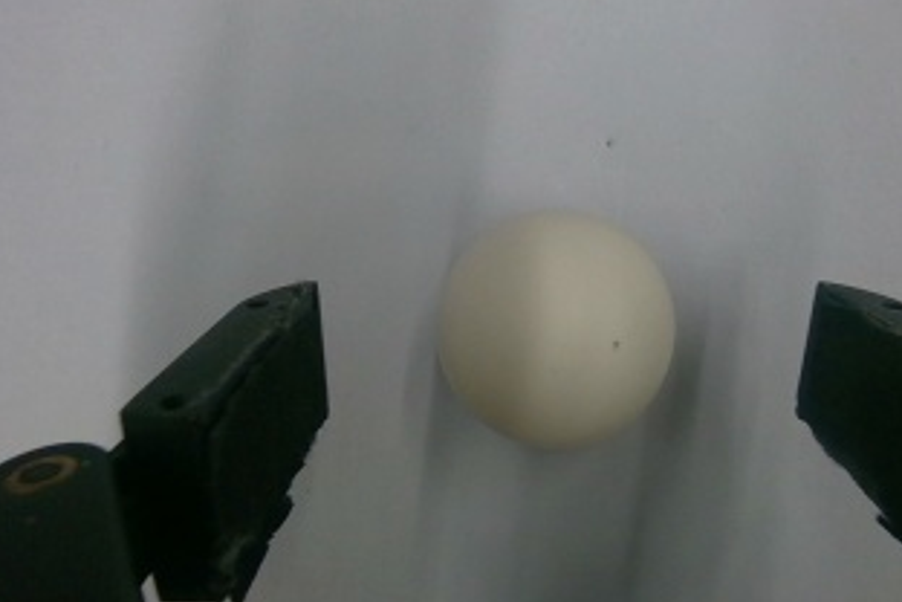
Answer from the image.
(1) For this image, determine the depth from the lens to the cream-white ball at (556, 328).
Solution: The distance from the camera to the cream-white ball at (556, 328) is 0.093 metres.
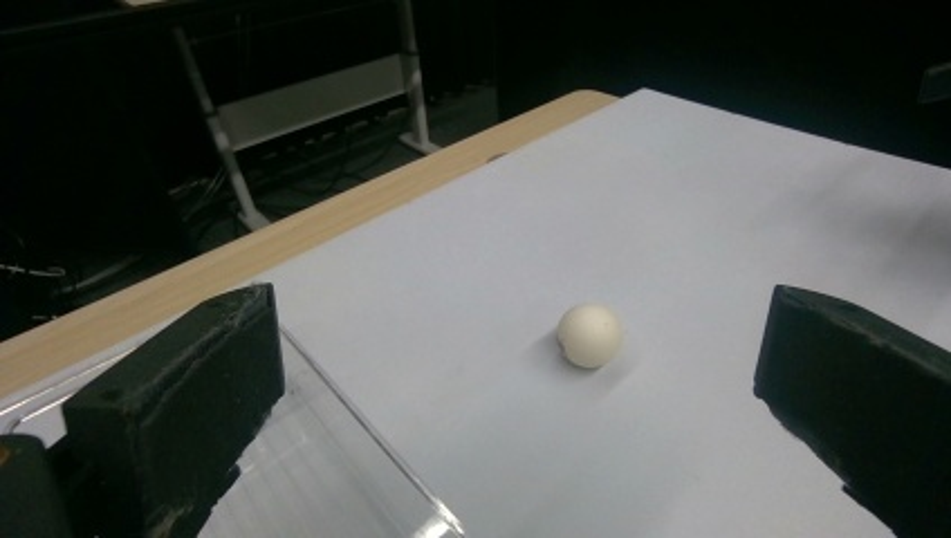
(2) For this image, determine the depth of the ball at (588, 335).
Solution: The distance from the camera to the ball at (588, 335) is 0.292 metres.
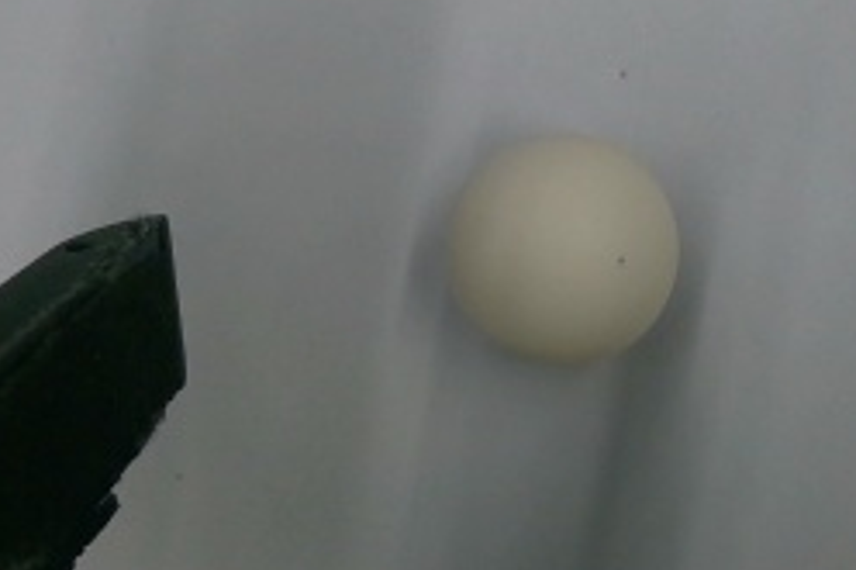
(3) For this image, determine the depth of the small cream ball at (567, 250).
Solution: The distance from the camera to the small cream ball at (567, 250) is 0.116 metres.
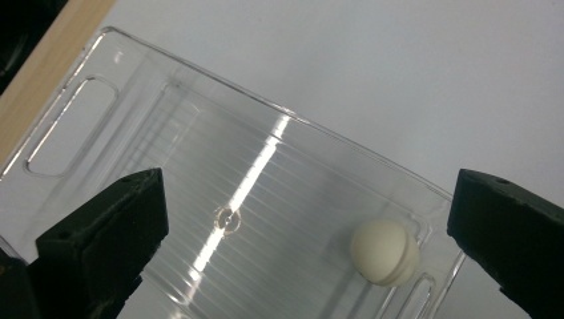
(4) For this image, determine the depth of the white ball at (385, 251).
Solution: The distance from the camera to the white ball at (385, 251) is 0.166 metres.
